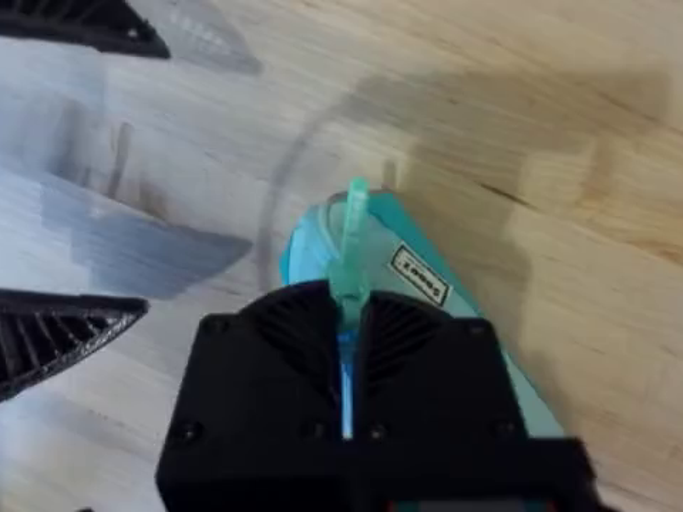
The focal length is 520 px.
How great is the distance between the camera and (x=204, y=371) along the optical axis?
14.5 centimetres

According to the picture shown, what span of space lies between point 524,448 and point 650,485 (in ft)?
0.833

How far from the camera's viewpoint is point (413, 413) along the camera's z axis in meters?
0.132

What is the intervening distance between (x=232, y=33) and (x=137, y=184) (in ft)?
0.335

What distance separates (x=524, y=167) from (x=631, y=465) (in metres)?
0.188

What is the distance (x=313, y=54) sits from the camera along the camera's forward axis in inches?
11.01

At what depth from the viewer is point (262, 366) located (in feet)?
0.477

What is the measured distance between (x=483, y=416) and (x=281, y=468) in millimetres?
52

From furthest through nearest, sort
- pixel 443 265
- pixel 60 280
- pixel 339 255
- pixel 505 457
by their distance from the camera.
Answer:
pixel 60 280, pixel 443 265, pixel 339 255, pixel 505 457

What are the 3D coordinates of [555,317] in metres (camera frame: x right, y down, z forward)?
(0.121, 0.035, 0.294)

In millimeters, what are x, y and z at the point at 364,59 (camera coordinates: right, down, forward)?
(13, -106, 277)

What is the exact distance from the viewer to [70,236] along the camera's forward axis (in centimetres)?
31.5

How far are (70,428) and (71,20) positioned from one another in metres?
0.268

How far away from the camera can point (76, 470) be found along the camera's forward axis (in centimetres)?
34.8

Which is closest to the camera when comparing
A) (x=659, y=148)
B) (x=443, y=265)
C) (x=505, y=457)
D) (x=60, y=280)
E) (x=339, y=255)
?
(x=505, y=457)

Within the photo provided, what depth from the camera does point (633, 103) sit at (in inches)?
10.55

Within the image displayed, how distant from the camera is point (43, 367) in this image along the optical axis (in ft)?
0.598

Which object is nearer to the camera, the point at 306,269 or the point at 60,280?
the point at 306,269

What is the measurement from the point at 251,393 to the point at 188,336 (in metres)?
0.197

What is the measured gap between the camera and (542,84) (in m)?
0.271

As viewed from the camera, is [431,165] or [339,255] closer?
[339,255]

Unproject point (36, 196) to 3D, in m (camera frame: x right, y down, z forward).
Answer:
(-0.184, -0.036, 0.312)

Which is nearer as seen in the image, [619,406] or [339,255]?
[339,255]
